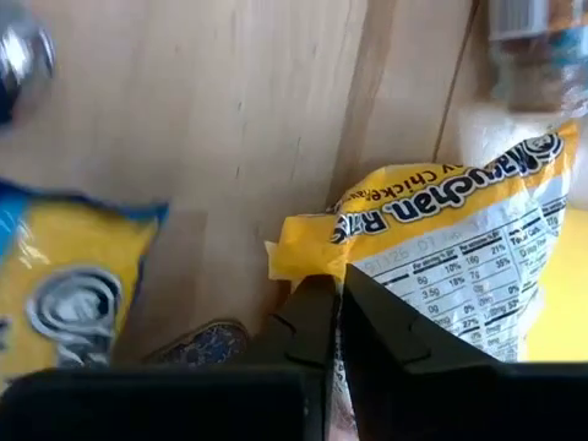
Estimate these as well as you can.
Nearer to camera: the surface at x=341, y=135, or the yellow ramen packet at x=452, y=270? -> yellow ramen packet at x=452, y=270
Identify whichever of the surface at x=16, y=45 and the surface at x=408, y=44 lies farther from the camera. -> surface at x=408, y=44
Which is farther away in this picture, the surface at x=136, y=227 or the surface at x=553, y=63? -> surface at x=553, y=63
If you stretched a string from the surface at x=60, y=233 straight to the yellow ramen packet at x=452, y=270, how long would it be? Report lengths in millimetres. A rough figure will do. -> 106
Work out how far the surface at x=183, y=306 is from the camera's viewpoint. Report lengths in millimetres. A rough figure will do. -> 143
